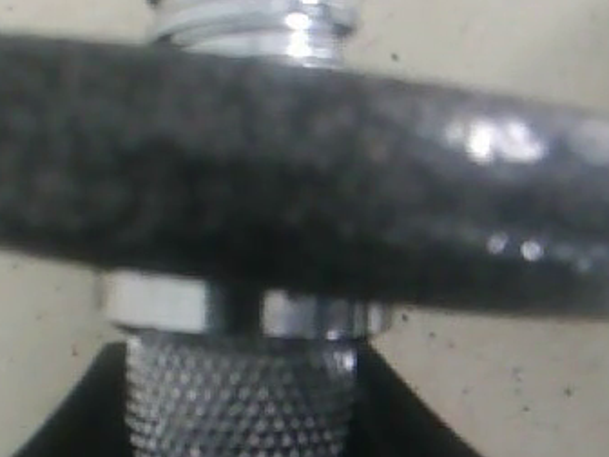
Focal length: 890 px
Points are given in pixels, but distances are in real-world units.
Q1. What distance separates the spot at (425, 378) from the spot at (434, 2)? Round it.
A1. 6 centimetres

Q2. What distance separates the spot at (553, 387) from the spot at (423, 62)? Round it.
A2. 6 centimetres

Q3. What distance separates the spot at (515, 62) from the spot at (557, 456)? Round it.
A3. 7 centimetres

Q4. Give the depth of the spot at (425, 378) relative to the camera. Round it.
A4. 15 centimetres

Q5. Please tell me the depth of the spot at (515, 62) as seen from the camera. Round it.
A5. 16 centimetres

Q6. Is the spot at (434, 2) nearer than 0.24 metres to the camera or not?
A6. yes

